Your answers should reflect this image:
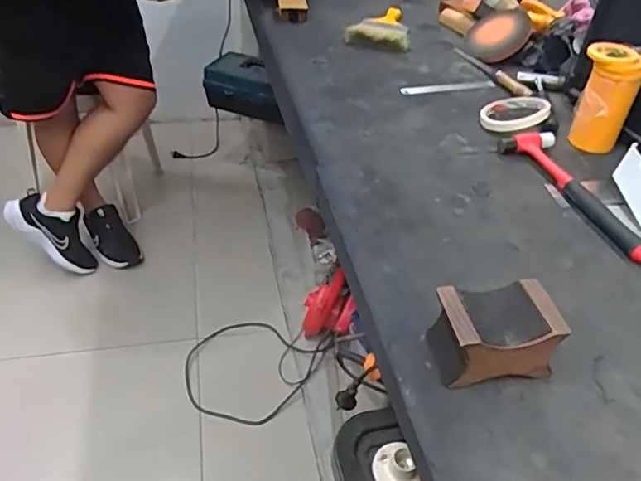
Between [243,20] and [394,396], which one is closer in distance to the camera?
[394,396]

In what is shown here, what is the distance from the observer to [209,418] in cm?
129.8

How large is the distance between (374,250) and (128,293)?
132.9 centimetres

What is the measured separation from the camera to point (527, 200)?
67.5 cm

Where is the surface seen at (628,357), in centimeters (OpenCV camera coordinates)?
(27.5, 10.4, 49.6)

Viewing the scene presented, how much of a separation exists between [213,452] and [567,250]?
97.3 centimetres

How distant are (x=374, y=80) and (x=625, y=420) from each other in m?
0.649

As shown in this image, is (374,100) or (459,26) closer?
(374,100)

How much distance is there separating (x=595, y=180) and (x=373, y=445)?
490 millimetres

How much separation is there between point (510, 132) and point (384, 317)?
1.331 feet

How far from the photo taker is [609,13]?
30.39 inches

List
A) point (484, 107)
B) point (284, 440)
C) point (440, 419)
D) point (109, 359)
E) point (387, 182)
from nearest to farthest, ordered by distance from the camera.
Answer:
point (440, 419)
point (387, 182)
point (484, 107)
point (284, 440)
point (109, 359)

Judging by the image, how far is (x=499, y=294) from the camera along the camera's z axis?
47.4 cm

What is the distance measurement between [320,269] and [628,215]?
37.69 inches

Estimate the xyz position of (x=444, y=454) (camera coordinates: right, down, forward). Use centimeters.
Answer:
(9.4, 16.2, 42.0)

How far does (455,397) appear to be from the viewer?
1.505ft

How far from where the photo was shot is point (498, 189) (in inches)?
27.22

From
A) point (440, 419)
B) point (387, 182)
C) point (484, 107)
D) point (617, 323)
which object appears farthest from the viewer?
point (484, 107)

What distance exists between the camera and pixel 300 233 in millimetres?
1690

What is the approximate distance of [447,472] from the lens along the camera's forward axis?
41.0cm

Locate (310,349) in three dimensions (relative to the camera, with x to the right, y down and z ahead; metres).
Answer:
(-0.026, 0.278, 1.419)

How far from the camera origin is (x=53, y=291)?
67.14 inches
